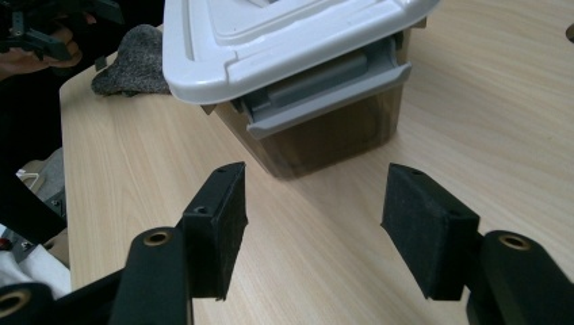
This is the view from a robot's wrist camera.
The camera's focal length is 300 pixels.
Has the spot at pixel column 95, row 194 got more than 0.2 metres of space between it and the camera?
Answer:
yes
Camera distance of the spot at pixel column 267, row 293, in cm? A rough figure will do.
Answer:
21 centimetres
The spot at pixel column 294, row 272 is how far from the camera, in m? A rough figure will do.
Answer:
0.21 metres
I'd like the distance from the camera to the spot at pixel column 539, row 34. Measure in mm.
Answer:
279 millimetres
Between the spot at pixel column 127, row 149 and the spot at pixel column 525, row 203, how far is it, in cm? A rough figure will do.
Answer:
40 centimetres
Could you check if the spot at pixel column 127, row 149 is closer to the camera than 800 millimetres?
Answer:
yes
